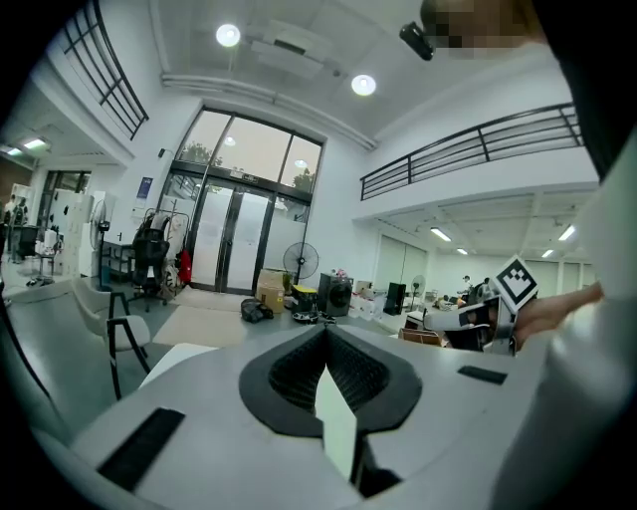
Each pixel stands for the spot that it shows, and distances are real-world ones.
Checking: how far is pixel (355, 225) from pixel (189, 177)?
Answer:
4.23 metres
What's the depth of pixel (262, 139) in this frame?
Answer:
3.11 metres
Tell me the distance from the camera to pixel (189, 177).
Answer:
2.44 metres
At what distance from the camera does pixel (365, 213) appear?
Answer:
3.58 metres
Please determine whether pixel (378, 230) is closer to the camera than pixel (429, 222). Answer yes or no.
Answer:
no
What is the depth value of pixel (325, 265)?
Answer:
3.64 metres
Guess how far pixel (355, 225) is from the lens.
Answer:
4.02 metres
